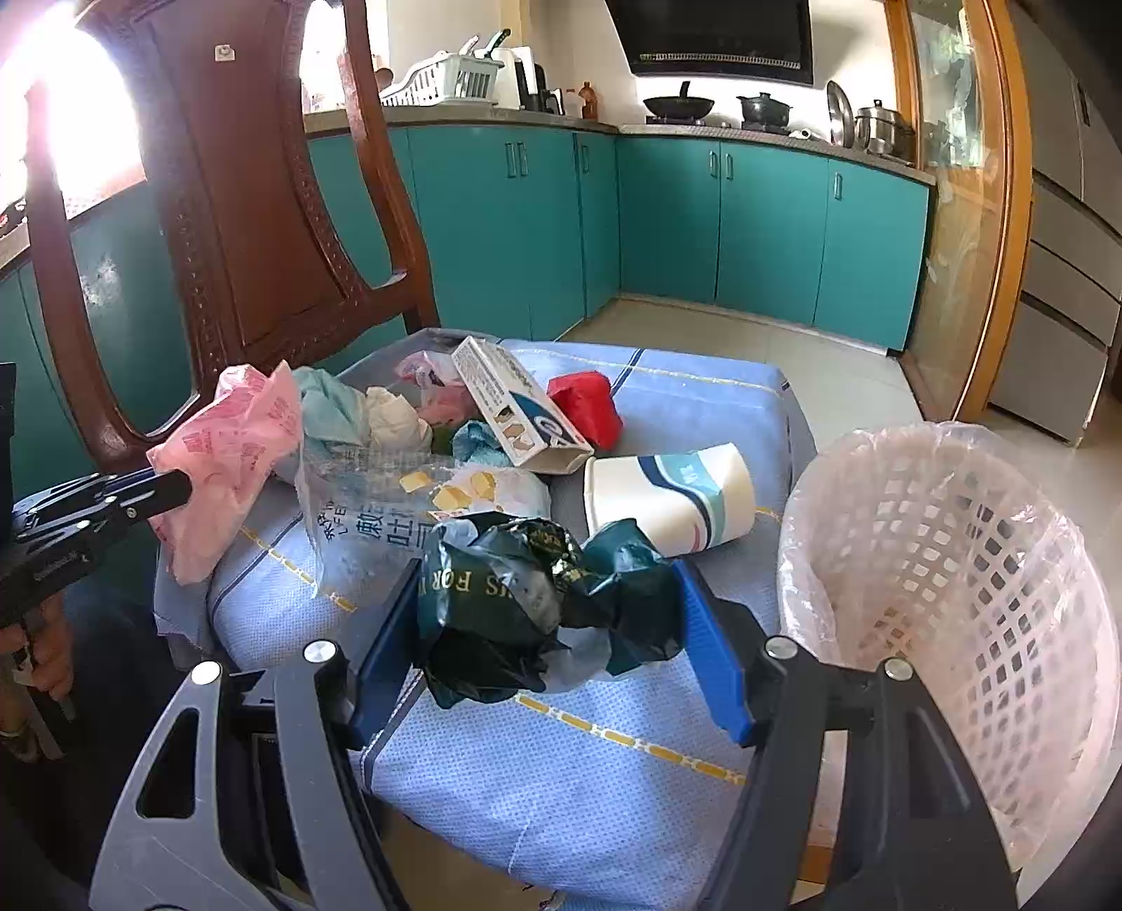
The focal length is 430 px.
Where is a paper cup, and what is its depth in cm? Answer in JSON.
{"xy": [673, 497], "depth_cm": 20.0}
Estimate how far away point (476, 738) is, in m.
0.152
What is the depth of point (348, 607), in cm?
21.1
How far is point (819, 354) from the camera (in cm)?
134.1
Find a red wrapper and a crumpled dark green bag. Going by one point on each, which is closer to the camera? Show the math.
Red wrapper: at (586, 406), depth ≈ 29.1 cm
Crumpled dark green bag: at (532, 610), depth ≈ 9.5 cm
Depths: 9.5 < 29.1
Closer: crumpled dark green bag
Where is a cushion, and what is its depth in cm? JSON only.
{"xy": [631, 771], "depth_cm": 13.3}
